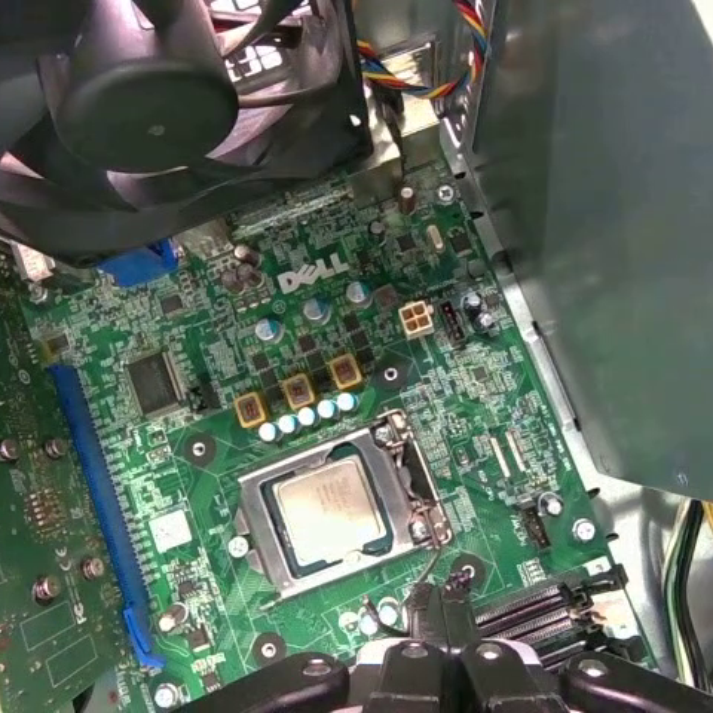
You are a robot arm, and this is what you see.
Operator: If the black fan @ (98, 127) and the chip @ (155, 382) were slid sideways until both sat on one line of sight from the camera, which would be hidden behind the other, the black fan @ (98, 127) or the chip @ (155, 382)?
Robot: the chip
Operator: A rangefinder aimed at the chip @ (155, 382) accidentally measured the black fan @ (98, 127) instead. Is the resulting reading for the chip @ (155, 382) too low or too high?
Robot: too low
Operator: In a vertically flipped version of this photo, is the chip @ (155, 382) on the right or left?
Robot: left
